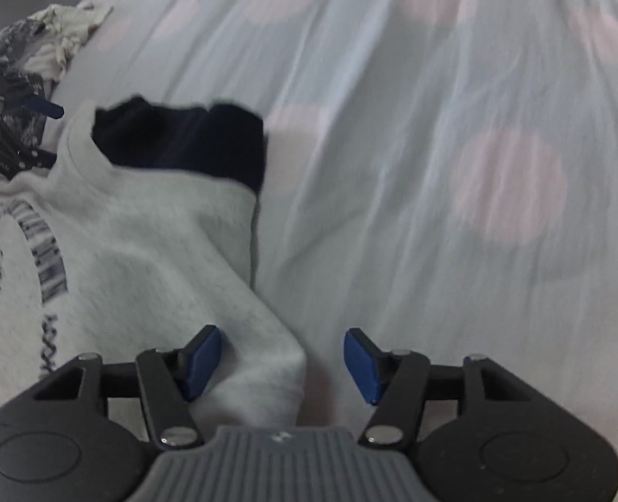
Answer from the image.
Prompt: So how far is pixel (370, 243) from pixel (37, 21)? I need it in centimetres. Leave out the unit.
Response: 67

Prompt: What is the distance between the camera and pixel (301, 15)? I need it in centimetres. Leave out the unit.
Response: 27

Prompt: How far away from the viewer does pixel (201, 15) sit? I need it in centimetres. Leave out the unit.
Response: 33

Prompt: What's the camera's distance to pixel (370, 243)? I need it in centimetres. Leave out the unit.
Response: 19

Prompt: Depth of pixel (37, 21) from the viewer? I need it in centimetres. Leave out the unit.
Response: 36

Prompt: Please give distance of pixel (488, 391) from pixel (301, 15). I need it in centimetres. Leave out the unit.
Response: 32

